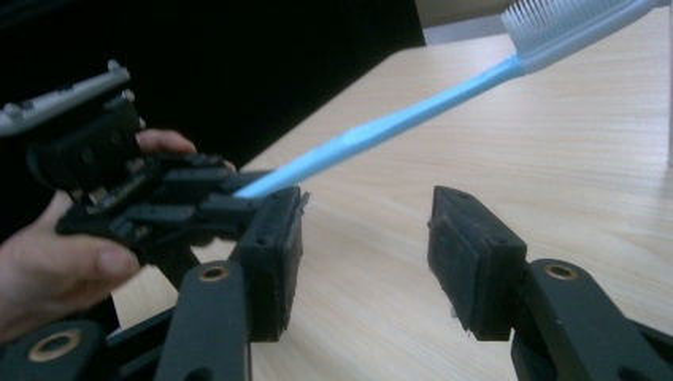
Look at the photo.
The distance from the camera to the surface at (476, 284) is 7.1 cm.
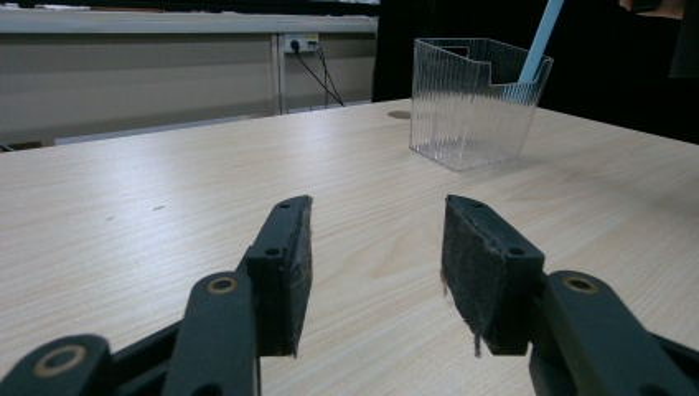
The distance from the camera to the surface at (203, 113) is 149.1 cm.
